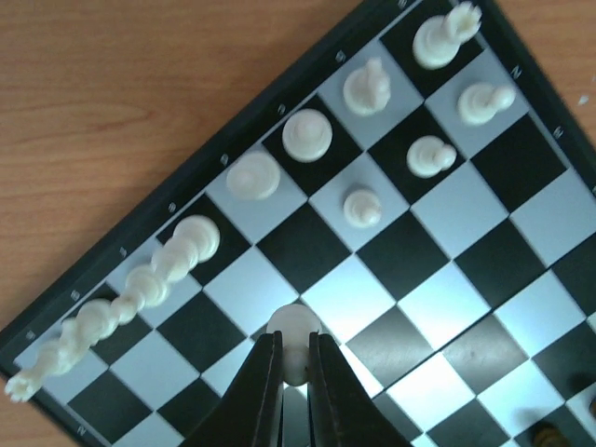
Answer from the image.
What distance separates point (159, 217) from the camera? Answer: ~6.3 inches
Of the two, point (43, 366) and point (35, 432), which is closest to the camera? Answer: Point (43, 366)
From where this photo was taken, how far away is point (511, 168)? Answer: ~6.1 inches
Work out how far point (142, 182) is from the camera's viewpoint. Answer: ~6.9 inches
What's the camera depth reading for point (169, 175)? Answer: ~6.2 inches
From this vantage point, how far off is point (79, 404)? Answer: ~7.0 inches
